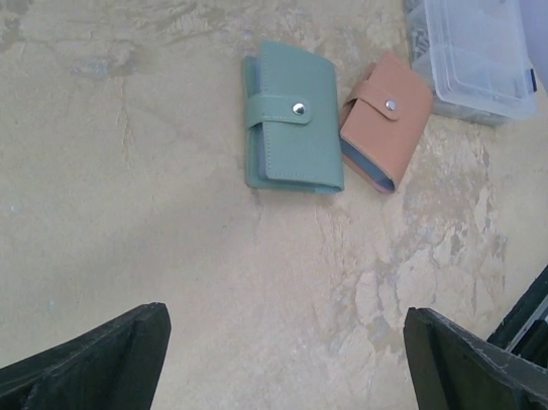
Is the salmon-pink wallet located at the right of the gripper, in this picture?
1: Yes
2: No
-> 1
What's the approach distance from the fingertips to the salmon-pink wallet?
1: 24.3 centimetres
2: 12.2 centimetres
3: 3.1 centimetres
4: 6.2 centimetres
-> 1
How far away from the fingertips is the card holder at (288,76)?
1: 22.7 centimetres
2: 12.9 centimetres
-> 1
